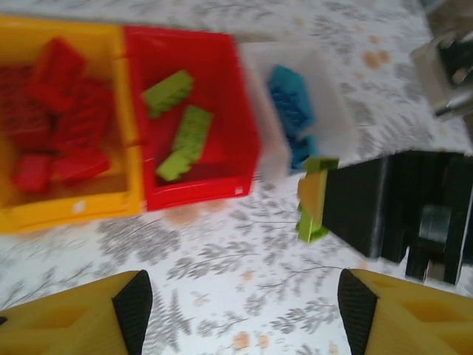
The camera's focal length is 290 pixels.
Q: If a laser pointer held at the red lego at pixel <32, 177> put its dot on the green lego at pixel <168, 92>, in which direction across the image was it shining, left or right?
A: right
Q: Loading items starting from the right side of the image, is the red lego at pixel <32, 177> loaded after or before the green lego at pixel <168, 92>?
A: after
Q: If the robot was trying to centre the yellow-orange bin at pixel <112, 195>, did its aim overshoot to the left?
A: no
